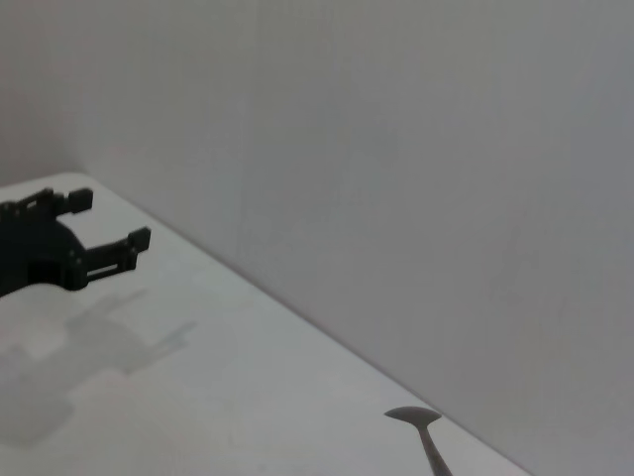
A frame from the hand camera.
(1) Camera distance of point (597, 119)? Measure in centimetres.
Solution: approx. 35.1 centimetres
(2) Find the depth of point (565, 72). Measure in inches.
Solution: approx. 13.9 inches
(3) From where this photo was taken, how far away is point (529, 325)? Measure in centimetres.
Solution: approx. 42.9 centimetres
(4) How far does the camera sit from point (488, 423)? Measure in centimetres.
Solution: approx. 49.3 centimetres
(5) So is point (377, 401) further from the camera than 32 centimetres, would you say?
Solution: yes
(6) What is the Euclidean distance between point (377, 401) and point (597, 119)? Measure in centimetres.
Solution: approx. 29.7 centimetres
